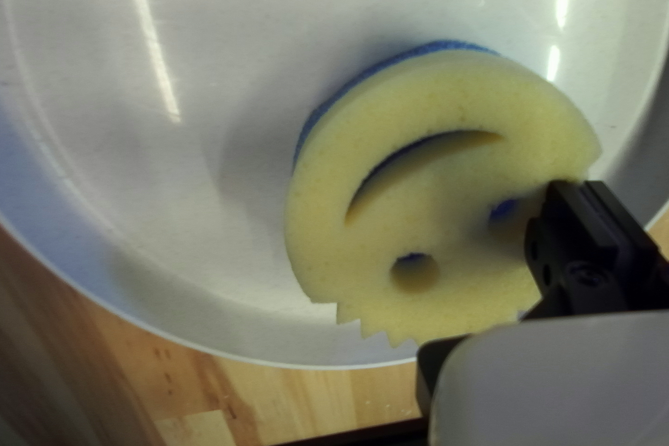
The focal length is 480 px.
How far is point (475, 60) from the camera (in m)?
0.131
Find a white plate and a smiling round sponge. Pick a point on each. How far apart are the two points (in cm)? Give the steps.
White plate: pixel (141, 75), depth ~ 15.2 cm
Smiling round sponge: pixel (436, 146), depth ~ 14.4 cm
Difference in the image plane ~ 9.5 cm
Depth difference = 15.2 - 14.4 = 0.8 cm
Total distance = sqrt(difference in the image plane**2 + depth difference**2) = sqrt(9.5**2 + 0.8**2) = 9.5 cm
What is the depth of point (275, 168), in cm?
17.9
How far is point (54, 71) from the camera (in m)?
0.146
